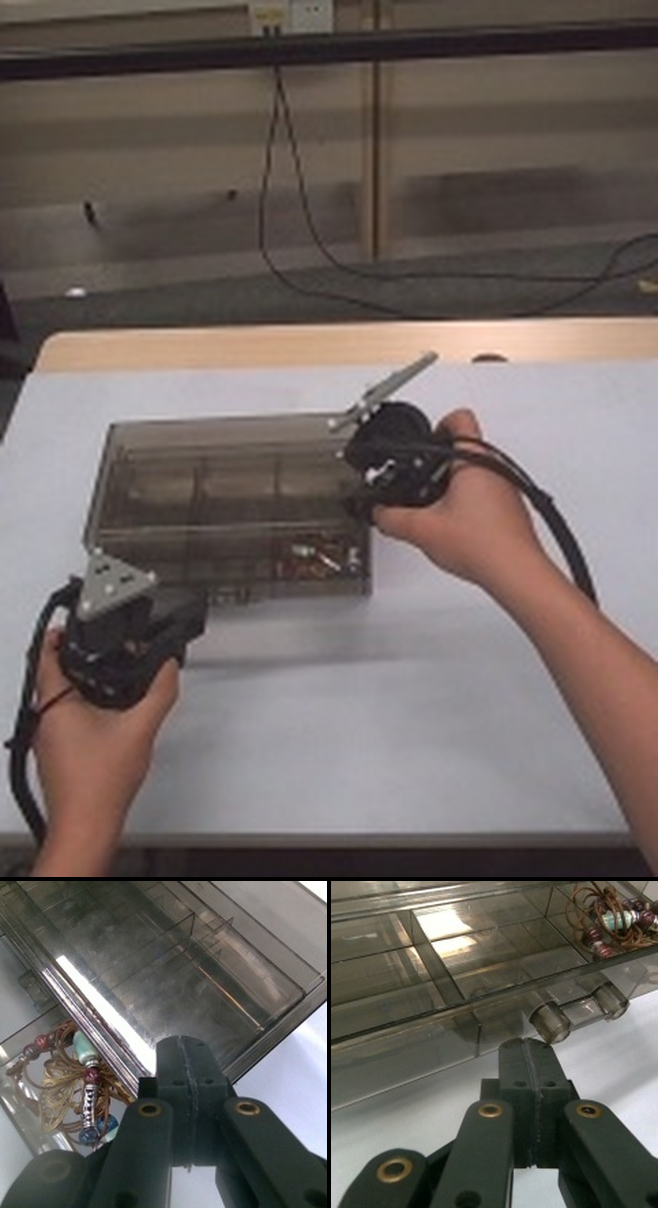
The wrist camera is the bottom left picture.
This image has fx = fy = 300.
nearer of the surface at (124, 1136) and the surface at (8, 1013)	the surface at (124, 1136)
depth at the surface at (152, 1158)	5.6 cm
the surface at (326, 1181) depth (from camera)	5.0 cm
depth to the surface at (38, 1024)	22.8 cm
